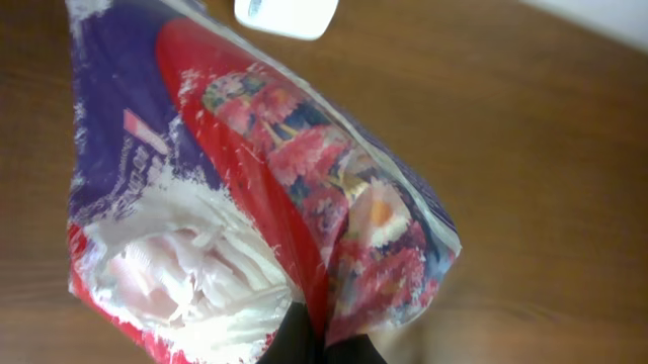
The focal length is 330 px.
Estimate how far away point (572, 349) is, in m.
0.466
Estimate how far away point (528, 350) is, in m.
0.441
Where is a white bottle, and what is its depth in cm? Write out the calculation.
Pixel: (291, 18)
Edges: (238, 20), (330, 20)
Span in the image = 330 - 238 = 92 px
Real span ≈ 9.2 cm
Depth = focal length · real span / span in the image = 330 · 9.2 / 92 = 33.0 cm
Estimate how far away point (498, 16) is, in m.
0.433
